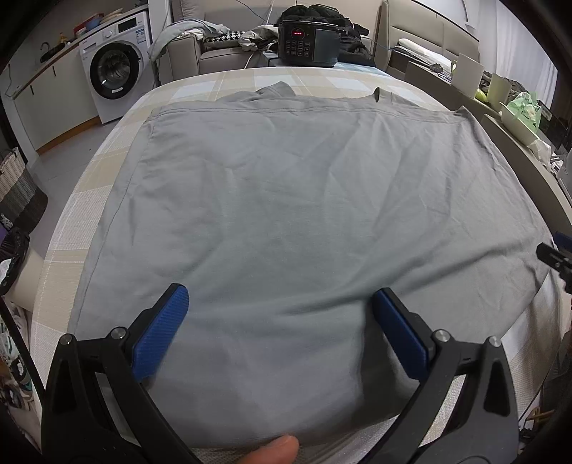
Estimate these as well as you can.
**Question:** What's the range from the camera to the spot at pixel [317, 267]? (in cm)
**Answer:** 12.5 cm

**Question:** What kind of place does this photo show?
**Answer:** It shows the inside of a home, with a table in front and household furniture behind it.

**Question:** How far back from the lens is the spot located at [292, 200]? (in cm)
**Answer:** 15.5 cm

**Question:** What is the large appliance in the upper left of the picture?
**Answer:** It is a white front-loading washing machine with a dark round door.

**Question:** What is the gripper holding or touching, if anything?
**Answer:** A grey cloth, or nothing but that.

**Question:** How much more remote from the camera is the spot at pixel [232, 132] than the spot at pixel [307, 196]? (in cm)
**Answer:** 5.3 cm

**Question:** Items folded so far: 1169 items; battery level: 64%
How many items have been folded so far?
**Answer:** So far, 1169 items have been folded.

